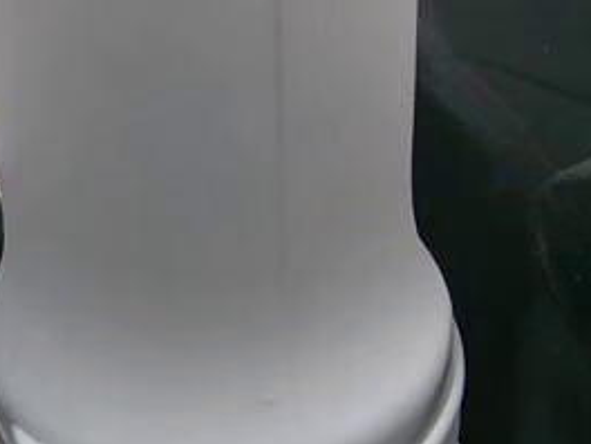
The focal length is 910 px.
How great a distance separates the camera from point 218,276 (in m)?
0.06

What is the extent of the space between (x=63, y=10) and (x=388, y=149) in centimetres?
2.4

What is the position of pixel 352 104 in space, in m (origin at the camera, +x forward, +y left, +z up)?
(0.061, -0.004, 0.008)

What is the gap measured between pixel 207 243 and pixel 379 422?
0.065 ft

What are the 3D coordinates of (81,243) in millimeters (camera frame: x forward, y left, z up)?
(66, 16, -2)

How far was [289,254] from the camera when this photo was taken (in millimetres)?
64

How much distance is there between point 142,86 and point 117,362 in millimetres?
22

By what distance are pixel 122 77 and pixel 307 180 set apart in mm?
14

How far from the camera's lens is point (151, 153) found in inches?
2.40

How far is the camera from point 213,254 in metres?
0.06

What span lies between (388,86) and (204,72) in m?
0.01

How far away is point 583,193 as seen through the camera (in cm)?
9.2

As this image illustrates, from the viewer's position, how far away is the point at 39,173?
0.07 m

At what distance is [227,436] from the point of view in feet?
0.22

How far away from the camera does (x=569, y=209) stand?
9.4cm

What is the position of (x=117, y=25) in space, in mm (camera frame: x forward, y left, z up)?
(57, 12, 13)

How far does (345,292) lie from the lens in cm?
6.7

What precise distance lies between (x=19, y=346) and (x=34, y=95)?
22 mm
